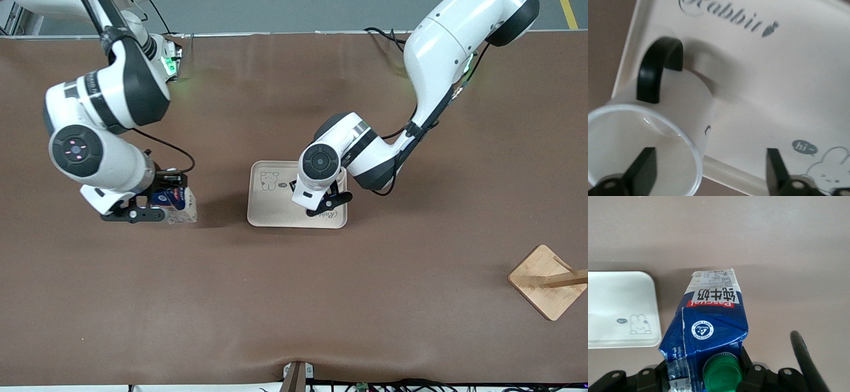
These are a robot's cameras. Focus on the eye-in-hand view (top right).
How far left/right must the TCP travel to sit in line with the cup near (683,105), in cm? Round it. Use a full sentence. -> The side-to-side move that centers the gripper on the cup near (683,105) is 2 cm left.
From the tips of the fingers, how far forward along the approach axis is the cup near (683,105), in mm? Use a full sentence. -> The approach-axis offset between the TCP and the cup near (683,105) is 22 mm.
